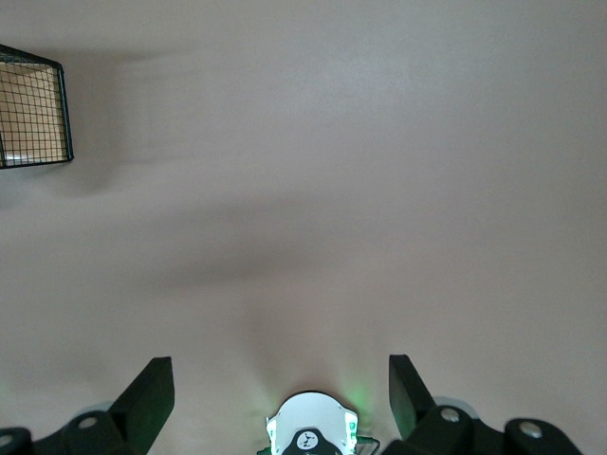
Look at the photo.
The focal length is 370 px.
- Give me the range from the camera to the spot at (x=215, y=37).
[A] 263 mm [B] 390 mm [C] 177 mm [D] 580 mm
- D
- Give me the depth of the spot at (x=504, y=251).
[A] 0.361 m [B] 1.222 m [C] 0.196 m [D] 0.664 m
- D
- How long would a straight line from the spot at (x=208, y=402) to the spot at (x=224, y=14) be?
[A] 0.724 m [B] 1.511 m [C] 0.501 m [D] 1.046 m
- A
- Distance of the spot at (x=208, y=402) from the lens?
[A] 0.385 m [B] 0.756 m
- B
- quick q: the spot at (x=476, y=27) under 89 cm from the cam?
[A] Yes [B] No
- A
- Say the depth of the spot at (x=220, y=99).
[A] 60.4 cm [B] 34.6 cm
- A
